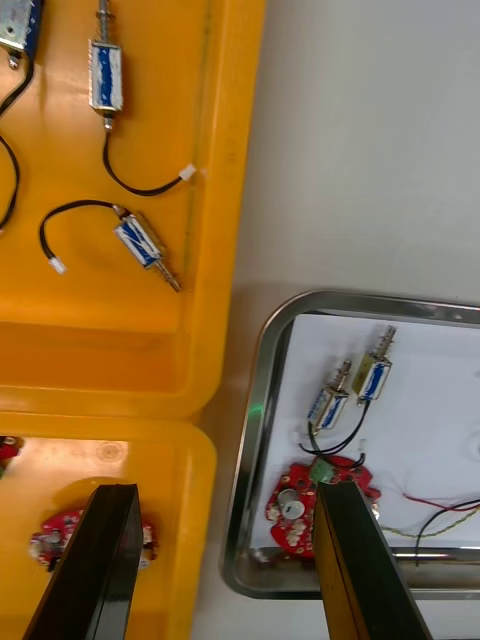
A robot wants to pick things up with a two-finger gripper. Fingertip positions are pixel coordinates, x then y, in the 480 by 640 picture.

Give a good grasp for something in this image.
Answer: [[350, 356], [396, 371]]

